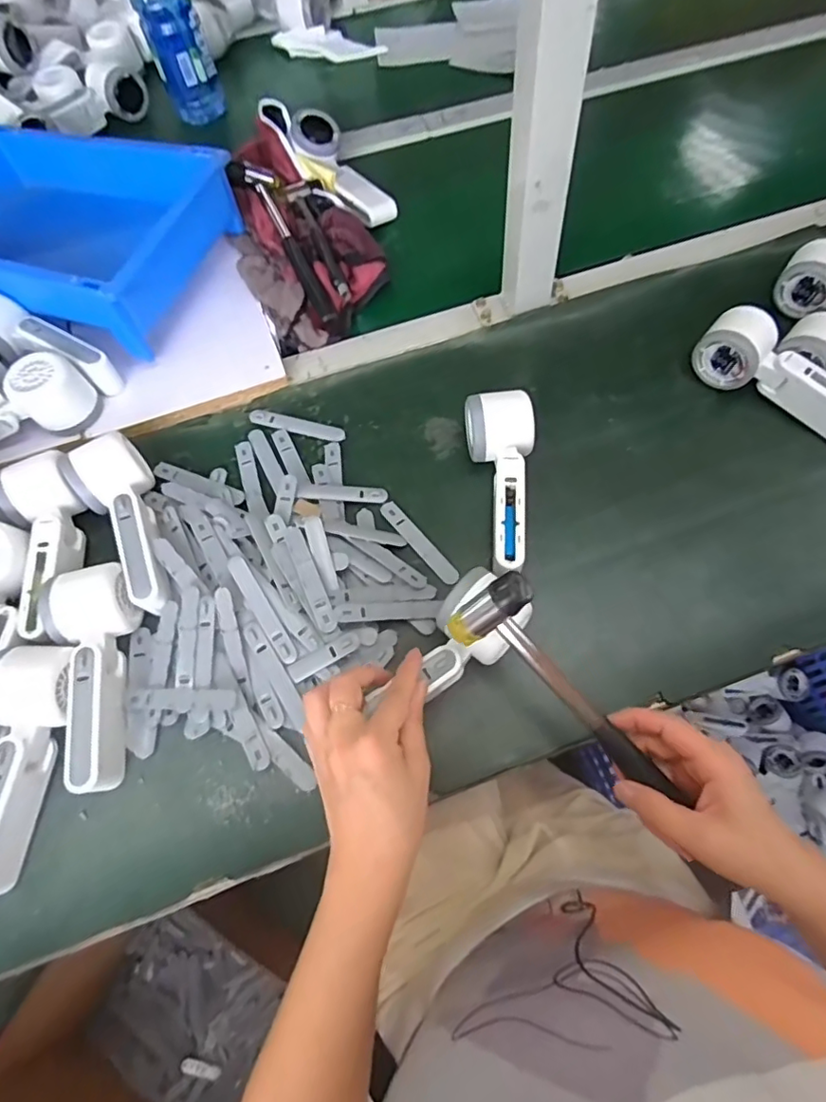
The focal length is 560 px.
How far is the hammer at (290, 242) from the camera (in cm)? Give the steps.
Opposite edges: (231, 160), (342, 328)
True size across the view ~ 21.7 cm
Size in the image = sqrt((342 - 231)**2 + (328 - 160)**2) = 201 px
Depth = focal length * true size / size in the image = 560 * 21.7 / 201 = 60.5 cm
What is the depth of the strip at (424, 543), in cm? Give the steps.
Opposite edges: (383, 503), (455, 582)
True size across the view ~ 9.2 cm
Size in the image = sqrt((455 - 383)**2 + (582 - 503)**2) = 107 px
Depth = focal length * true size / size in the image = 560 * 9.2 / 107 = 48.1 cm
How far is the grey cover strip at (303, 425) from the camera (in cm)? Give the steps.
Opposite edges: (249, 414), (345, 438)
True size across the view ~ 9.5 cm
Size in the image = sqrt((345 - 249)**2 + (438 - 414)**2) = 99 px
Depth = focal length * true size / size in the image = 560 * 9.5 / 99 = 53.7 cm
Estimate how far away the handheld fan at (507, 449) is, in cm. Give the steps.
Opposite edges: (495, 392), (517, 571)
True size across the view ~ 15.2 cm
Size in the image = sqrt((517 - 495)**2 + (571 - 392)**2) = 180 px
Depth = focal length * true size / size in the image = 560 * 15.2 / 180 = 47.3 cm
